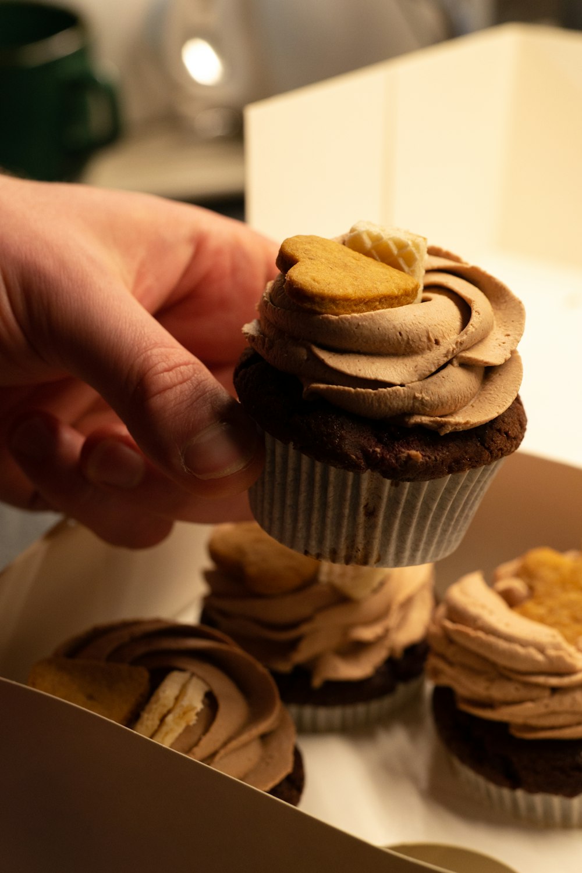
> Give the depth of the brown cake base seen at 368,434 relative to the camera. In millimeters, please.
332 mm.
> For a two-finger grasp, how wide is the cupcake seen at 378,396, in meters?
0.069 m.
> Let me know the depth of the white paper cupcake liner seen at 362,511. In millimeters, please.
352 mm.
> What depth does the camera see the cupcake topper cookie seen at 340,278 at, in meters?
0.328 m.
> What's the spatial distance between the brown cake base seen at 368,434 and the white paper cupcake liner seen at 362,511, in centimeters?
2.8 cm.
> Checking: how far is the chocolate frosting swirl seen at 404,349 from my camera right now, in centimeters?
33.0 cm.
